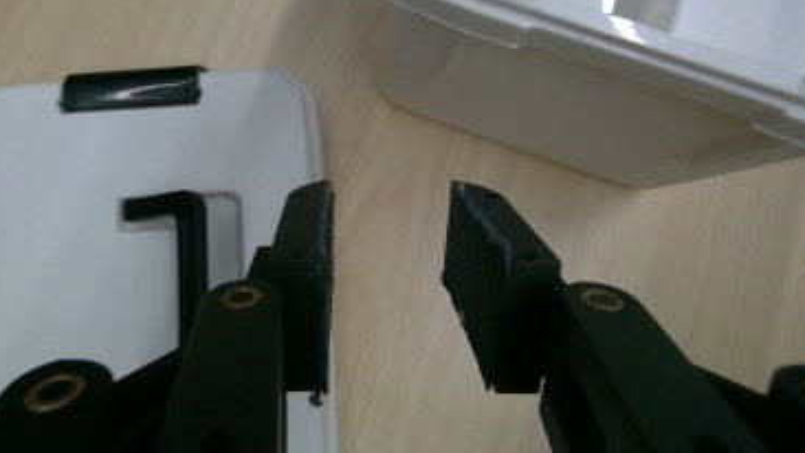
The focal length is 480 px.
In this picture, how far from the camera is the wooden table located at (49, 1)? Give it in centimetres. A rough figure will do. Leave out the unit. 28
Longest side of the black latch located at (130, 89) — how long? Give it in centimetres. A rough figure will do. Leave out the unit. 7
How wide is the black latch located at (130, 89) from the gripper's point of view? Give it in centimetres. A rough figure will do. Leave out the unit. 2
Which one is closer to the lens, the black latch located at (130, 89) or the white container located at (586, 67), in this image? white container
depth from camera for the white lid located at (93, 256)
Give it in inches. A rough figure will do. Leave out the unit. 9
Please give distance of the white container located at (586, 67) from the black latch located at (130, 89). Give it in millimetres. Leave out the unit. 202
